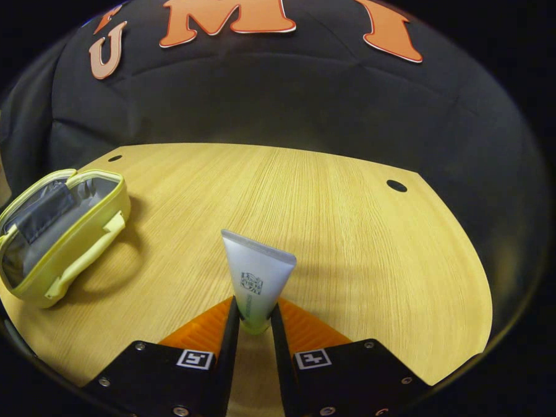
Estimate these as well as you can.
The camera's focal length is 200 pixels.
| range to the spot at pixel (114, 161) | 0.517 metres. |
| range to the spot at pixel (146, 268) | 0.207 metres. |
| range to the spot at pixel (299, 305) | 0.191 metres. |
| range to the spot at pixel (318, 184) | 0.415 metres. |
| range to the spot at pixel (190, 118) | 0.543 metres. |
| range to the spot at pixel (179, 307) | 0.171 metres. |
